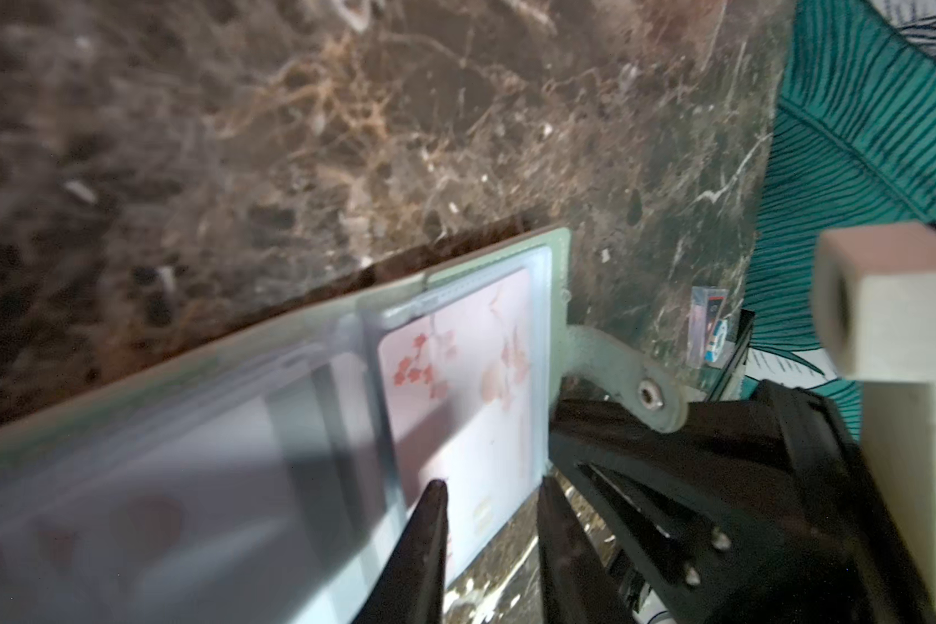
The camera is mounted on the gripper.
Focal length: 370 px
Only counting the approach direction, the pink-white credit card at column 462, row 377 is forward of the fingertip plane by 2.0 centimeters.
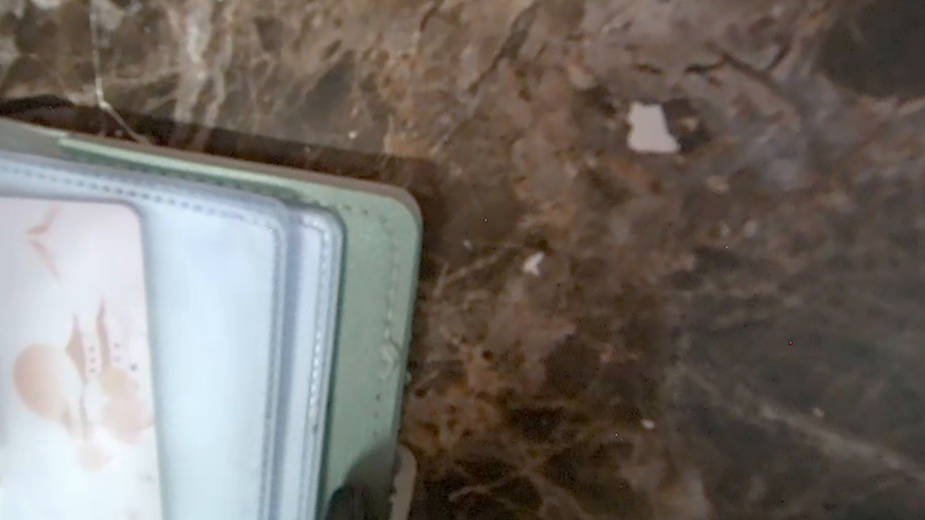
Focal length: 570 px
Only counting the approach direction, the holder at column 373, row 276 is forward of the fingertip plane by 1.0 centimeters.
